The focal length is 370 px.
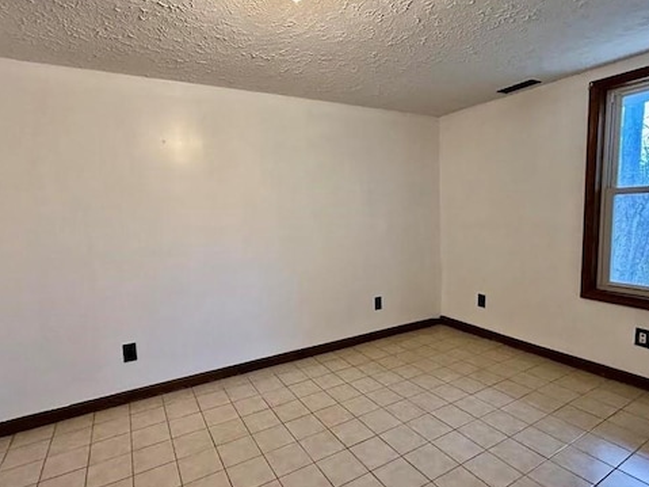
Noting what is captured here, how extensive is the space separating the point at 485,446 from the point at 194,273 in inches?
84.0

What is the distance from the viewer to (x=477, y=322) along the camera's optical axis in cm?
362

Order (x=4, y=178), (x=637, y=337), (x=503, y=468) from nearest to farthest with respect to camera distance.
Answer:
1. (x=503, y=468)
2. (x=4, y=178)
3. (x=637, y=337)

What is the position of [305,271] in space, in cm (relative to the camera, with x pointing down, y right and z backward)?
(25, -16, -316)

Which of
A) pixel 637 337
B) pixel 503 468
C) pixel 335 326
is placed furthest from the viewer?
pixel 335 326

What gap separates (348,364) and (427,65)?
7.53 ft

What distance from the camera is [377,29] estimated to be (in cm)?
189

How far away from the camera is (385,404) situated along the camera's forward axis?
2.40 m

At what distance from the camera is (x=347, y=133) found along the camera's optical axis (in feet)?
10.8

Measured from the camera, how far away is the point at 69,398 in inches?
92.3

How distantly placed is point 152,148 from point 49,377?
1592 millimetres

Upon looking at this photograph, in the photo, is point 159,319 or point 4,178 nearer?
point 4,178

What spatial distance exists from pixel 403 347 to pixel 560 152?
2050mm

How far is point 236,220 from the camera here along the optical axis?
282 cm

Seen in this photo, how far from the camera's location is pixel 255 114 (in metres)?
2.84

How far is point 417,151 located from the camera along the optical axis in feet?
12.2

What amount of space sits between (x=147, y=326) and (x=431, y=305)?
2765 millimetres

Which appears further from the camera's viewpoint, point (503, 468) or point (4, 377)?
point (4, 377)

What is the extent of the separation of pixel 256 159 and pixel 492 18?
5.81ft

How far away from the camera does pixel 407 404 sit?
2391 mm

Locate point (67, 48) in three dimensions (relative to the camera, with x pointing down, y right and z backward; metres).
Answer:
(-1.05, -1.39, -2.00)

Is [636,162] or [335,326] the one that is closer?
[636,162]

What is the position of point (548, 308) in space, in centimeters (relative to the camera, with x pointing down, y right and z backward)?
(54, 183, -303)
